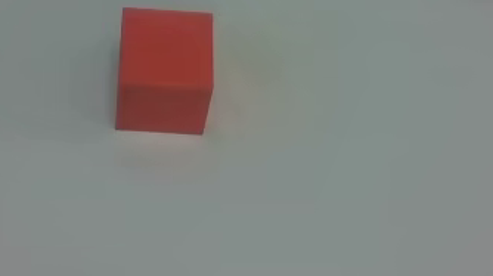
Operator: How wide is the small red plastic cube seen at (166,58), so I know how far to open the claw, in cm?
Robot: About 3.9 centimeters, judging by the image.
